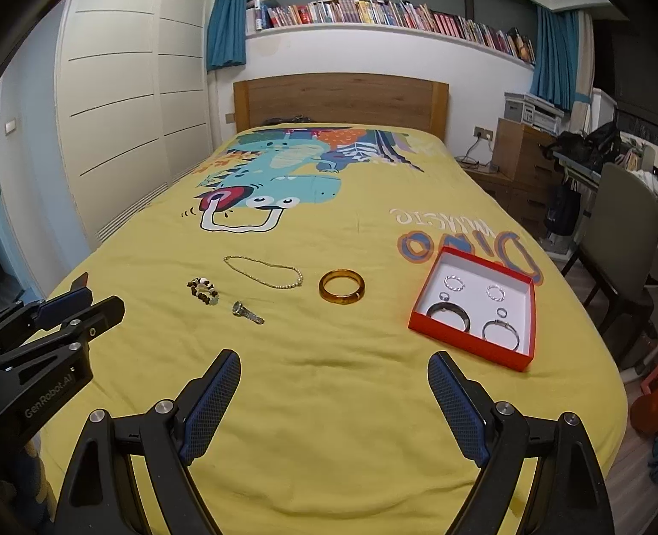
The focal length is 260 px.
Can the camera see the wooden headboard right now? Yep
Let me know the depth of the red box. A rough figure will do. The red box sits about 326 millimeters away.
